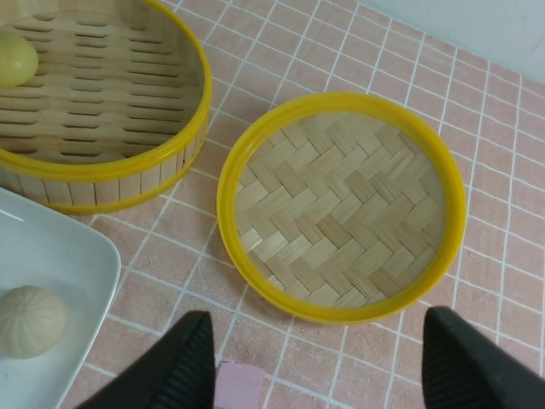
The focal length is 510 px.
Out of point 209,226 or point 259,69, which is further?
point 259,69

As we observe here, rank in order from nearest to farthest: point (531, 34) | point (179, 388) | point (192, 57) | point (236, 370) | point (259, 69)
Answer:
point (179, 388)
point (236, 370)
point (192, 57)
point (259, 69)
point (531, 34)

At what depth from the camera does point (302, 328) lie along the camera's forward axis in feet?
1.466

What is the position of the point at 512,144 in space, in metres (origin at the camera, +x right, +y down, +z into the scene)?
(0.295, -0.074, 0.624)

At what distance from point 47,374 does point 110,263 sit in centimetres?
9.1

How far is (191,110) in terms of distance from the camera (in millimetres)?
504

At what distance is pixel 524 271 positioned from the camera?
53.0 cm

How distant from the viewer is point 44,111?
0.473 m

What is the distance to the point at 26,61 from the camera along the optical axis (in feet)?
1.512

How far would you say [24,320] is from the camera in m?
0.363

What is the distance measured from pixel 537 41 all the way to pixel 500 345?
411mm

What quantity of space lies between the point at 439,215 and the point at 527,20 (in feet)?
1.127

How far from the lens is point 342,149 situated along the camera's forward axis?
0.506m

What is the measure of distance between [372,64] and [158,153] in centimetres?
33.1

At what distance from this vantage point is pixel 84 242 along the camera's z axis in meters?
0.428

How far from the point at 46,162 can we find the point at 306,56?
1.110 feet

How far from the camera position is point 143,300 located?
1.415ft

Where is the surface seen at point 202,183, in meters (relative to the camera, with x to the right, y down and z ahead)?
(-0.067, -0.021, 0.503)

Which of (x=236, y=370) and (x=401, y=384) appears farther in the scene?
(x=401, y=384)

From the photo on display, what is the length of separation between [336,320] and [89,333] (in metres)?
0.196

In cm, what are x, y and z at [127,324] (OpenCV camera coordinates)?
(-11.6, 9.6, 41.9)

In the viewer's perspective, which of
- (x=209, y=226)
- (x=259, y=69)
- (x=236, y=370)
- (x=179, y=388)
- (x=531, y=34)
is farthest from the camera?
(x=531, y=34)
